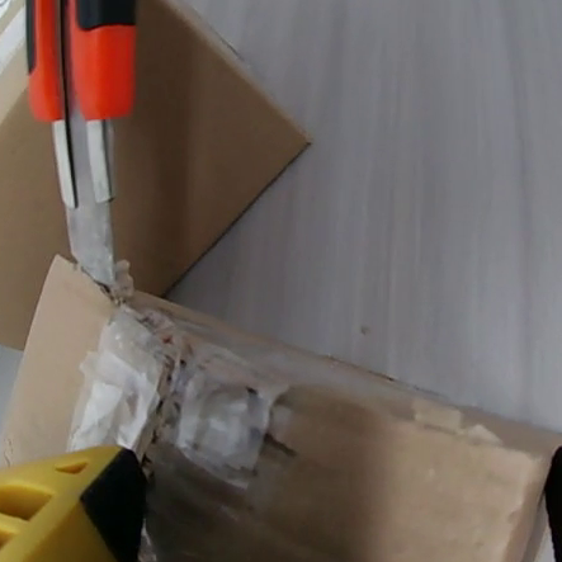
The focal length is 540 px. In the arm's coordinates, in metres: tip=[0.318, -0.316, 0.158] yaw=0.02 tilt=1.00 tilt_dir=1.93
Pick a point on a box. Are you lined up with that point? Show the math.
Box: at (204, 142)
Spot straight below the gripper: (500, 462)
Error right in the image ~ -0.123 m
Error up in the image ~ 0.159 m
Image right, in the arm's axes = (cos(yaw), sin(yaw)) = (cos(0.02), sin(0.02)) = (1.000, 0.020)
Image up, in the arm's axes = (-sin(yaw), cos(yaw)) = (-0.020, 1.000)
Move = error right * image right + error up * image up = -0.123 * (1.000, 0.020) + 0.159 * (-0.020, 1.000) = (-0.126, 0.157) m
Target = tip + move = (0.318, -0.316) + (-0.126, 0.157) = (0.192, -0.159) m
Distance to move = sqrt((-0.126)**2 + 0.157**2) = 0.201 m
Lined up (within 0.02 m)? 0.201 >= 0.02, so no
